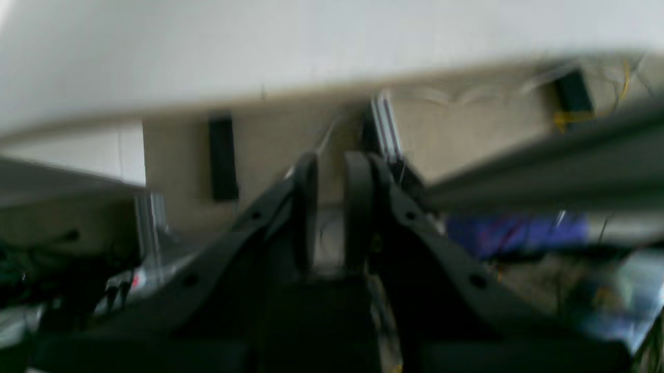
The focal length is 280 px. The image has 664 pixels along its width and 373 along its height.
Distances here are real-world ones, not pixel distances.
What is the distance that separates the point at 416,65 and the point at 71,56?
9.40 inches

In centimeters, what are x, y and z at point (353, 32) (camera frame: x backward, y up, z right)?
(-18.1, 10.1, 1.0)

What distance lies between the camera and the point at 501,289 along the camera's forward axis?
0.059 metres

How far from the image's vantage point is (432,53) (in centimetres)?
17.7

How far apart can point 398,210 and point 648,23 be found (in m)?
0.232

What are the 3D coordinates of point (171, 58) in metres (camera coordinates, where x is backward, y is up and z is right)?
(-0.188, 0.088, -0.111)

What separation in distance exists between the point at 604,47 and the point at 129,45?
0.311m

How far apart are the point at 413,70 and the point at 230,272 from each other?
0.543 feet

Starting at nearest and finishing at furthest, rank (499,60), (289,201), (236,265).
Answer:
1. (236,265)
2. (289,201)
3. (499,60)

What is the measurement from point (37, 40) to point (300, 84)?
200mm

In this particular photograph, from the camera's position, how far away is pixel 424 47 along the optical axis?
0.178 m

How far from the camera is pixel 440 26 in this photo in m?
0.178

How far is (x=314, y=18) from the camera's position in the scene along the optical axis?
0.605 feet

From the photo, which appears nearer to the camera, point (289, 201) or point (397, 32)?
point (289, 201)

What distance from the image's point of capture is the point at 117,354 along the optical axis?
0.127 feet

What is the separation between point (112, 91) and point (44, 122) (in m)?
0.056

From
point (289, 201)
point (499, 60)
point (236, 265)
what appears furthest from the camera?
point (499, 60)

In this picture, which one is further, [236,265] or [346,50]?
[346,50]

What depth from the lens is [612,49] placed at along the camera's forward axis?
0.173m

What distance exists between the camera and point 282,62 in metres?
0.182

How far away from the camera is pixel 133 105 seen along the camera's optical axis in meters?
0.188

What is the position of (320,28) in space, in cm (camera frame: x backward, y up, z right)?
(-18.3, 10.5, -1.1)

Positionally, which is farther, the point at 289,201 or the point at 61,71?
the point at 61,71
